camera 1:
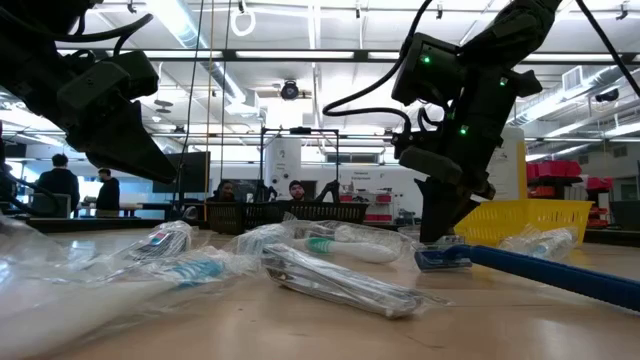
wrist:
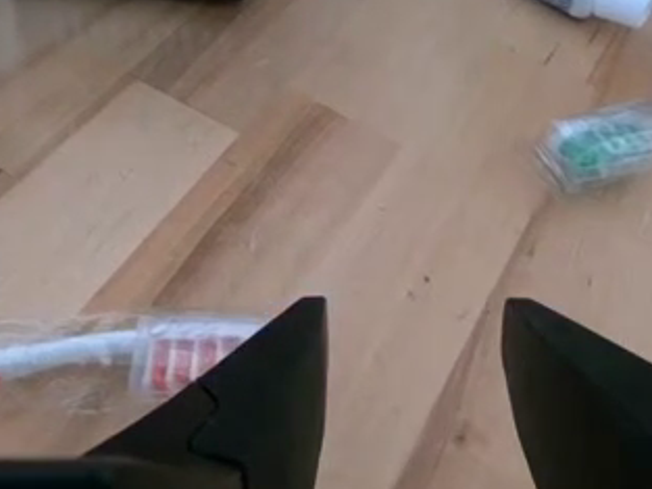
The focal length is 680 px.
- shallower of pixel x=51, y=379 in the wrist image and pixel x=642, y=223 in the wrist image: pixel x=51, y=379 in the wrist image
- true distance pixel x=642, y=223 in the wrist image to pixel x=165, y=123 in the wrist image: 155 mm
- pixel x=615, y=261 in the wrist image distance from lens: 202 mm
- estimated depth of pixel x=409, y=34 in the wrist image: 246 mm
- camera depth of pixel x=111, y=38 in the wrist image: 233 mm
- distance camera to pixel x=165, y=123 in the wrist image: 216 mm
